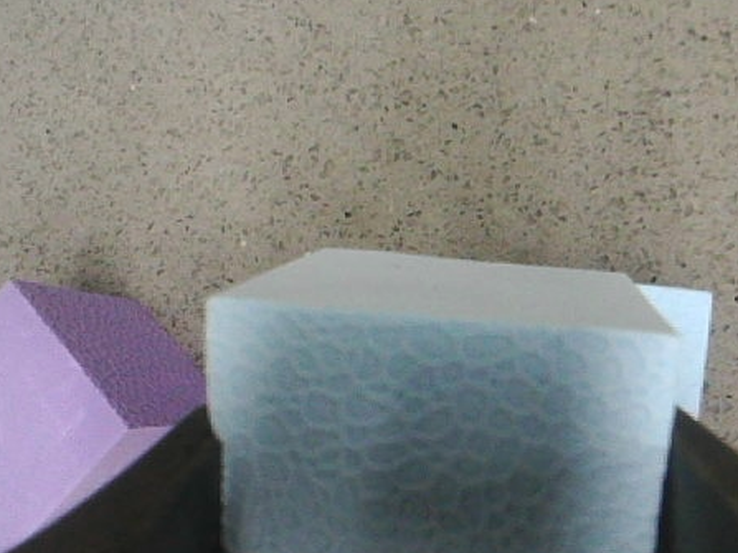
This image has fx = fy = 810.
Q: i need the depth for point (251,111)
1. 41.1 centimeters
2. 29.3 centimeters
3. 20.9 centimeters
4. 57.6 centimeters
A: 2. 29.3 centimeters
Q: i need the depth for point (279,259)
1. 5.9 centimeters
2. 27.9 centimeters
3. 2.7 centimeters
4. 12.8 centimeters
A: 2. 27.9 centimeters
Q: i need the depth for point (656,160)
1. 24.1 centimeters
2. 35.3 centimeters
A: 1. 24.1 centimeters
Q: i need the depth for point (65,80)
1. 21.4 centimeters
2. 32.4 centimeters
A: 2. 32.4 centimeters
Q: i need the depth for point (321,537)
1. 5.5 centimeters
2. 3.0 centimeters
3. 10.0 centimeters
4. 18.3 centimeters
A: 3. 10.0 centimeters
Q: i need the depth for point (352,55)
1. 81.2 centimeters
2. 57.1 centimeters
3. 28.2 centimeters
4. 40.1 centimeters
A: 3. 28.2 centimeters
